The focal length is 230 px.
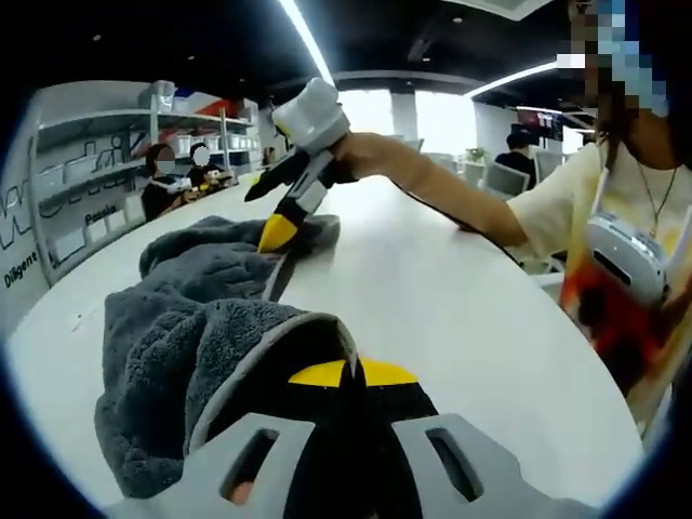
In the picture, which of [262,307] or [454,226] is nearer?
[262,307]

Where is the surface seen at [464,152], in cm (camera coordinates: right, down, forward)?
(297.9, -277.0, 497.4)

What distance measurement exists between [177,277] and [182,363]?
105mm

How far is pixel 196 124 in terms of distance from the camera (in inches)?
97.16

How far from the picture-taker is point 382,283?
209 mm

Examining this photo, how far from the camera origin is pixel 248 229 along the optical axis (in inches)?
9.74

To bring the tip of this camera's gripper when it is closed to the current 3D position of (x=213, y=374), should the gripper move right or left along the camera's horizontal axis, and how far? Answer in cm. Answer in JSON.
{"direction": "left", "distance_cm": 5.4}

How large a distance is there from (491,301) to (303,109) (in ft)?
0.849

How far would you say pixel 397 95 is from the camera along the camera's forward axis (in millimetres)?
4886

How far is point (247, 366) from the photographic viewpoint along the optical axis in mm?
77

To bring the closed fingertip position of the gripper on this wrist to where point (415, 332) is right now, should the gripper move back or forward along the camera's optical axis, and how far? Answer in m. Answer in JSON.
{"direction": "forward", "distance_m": 0.025}

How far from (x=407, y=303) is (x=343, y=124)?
202 millimetres

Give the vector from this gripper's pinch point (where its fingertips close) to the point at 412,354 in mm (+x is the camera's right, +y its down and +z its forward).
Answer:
(42, 9, 8)

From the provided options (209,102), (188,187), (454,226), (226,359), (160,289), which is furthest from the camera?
(209,102)

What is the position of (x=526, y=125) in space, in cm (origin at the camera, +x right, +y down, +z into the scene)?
(234.1, -177.4, 196.7)

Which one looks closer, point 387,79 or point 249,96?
point 249,96

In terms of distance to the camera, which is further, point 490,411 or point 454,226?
point 454,226

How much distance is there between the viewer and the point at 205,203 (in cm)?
89.9

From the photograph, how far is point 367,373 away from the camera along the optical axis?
0.298ft

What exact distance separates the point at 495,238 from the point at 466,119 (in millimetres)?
6594

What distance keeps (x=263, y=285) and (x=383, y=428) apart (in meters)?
0.162

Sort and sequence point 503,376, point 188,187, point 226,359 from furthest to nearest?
point 188,187 → point 503,376 → point 226,359

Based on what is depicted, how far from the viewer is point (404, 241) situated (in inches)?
11.69

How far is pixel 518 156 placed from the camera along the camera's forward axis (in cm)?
155.2

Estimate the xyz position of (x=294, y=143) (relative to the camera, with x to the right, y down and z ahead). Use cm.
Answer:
(-6.2, -13.1, 23.0)

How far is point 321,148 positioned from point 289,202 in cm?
7.4

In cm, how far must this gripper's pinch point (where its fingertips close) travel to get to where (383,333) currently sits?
3.8
